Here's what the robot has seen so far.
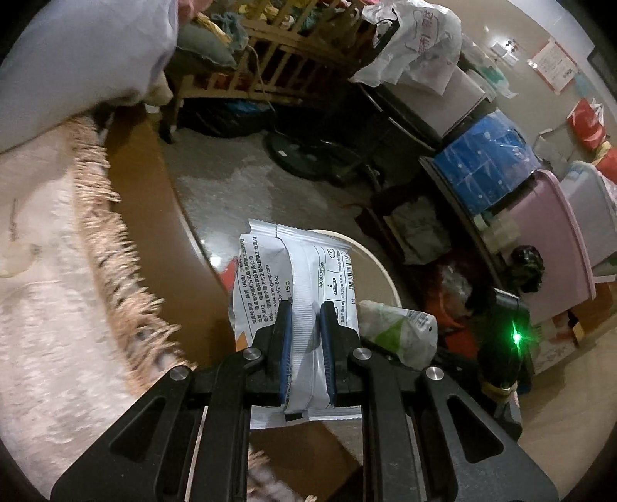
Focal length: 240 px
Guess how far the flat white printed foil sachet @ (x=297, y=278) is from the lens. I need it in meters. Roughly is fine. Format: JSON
{"estimate_m": 0.12}
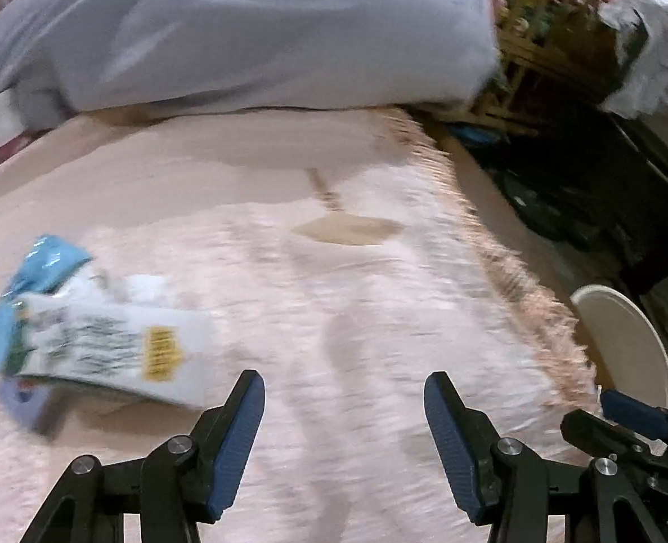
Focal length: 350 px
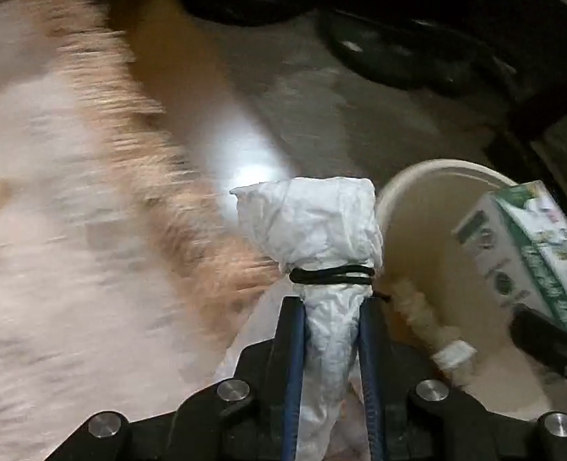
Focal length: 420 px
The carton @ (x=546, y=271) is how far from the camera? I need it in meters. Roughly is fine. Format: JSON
{"estimate_m": 0.15}
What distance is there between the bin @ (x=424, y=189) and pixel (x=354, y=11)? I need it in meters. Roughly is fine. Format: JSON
{"estimate_m": 0.92}
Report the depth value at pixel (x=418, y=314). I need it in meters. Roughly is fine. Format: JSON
{"estimate_m": 0.56}
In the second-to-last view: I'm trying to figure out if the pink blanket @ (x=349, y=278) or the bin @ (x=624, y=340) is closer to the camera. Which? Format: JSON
{"estimate": "pink blanket"}
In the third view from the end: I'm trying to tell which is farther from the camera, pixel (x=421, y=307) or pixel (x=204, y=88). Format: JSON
{"estimate": "pixel (x=421, y=307)"}
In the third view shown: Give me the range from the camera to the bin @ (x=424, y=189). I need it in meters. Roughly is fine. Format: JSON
{"estimate_m": 0.41}
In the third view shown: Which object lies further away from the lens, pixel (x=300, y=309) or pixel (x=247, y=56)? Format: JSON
{"estimate": "pixel (x=247, y=56)"}
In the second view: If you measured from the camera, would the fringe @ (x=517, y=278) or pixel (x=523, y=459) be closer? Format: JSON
{"estimate": "pixel (x=523, y=459)"}
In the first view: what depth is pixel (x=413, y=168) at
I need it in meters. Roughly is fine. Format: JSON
{"estimate_m": 0.92}
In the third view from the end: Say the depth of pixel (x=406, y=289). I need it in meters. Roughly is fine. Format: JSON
{"estimate_m": 0.99}
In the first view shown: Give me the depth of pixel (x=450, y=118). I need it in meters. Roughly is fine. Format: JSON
{"estimate_m": 0.77}
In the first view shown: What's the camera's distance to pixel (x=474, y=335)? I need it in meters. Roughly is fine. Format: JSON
{"estimate_m": 0.76}
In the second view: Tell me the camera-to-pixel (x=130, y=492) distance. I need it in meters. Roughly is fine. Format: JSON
{"estimate_m": 0.06}
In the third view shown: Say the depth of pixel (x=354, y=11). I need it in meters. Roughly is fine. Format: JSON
{"estimate_m": 1.10}
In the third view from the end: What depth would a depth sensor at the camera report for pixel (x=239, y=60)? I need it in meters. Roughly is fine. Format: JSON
{"estimate_m": 0.63}
